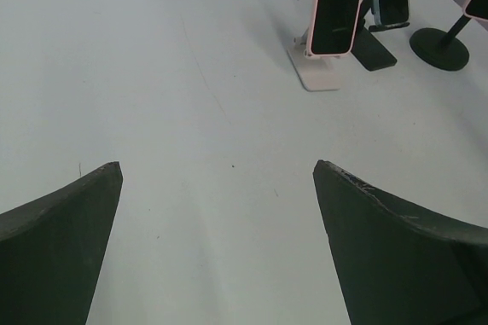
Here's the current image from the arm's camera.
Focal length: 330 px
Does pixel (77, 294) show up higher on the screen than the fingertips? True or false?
False.
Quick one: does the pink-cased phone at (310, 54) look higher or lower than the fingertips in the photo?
Higher.
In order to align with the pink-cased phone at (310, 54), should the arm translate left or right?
right
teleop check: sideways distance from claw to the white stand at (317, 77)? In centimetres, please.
right 16.3
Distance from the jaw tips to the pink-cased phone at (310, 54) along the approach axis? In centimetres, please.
32.4
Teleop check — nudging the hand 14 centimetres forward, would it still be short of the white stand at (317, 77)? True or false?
True.
